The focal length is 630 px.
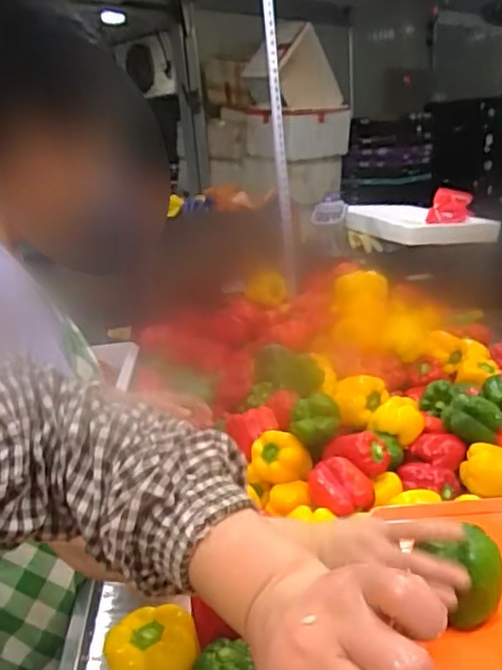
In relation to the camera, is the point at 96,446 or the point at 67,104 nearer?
the point at 96,446

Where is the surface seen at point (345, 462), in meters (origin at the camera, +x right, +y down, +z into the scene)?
(0.140, 0.193, 0.911)

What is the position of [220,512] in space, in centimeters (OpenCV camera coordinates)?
(-1.7, 9.7, 33.0)

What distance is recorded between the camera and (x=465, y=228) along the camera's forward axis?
7.233 feet

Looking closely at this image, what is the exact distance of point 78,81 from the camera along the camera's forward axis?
2.804ft

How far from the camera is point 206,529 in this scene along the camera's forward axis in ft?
1.055

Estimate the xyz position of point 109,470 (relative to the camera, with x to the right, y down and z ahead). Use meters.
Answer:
(-0.081, 0.079, 0.352)

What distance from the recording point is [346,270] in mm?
1893

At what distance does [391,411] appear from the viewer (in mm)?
1065

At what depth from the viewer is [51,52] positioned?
0.823 metres

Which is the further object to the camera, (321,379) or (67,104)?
(321,379)

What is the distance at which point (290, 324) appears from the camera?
1625 millimetres

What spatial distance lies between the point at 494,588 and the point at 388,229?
5.925ft

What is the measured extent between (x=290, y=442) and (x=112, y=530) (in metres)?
0.669

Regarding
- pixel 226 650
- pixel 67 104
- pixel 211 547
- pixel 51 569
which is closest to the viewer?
pixel 211 547

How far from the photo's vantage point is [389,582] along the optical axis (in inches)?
9.21

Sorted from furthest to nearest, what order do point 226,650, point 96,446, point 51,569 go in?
point 51,569 → point 226,650 → point 96,446

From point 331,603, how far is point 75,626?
2.201ft

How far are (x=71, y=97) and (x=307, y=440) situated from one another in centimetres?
56.8

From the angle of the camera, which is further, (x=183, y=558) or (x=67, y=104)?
(x=67, y=104)

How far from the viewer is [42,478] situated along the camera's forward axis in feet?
1.144

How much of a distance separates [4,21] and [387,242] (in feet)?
5.325

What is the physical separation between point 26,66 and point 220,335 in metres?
0.998
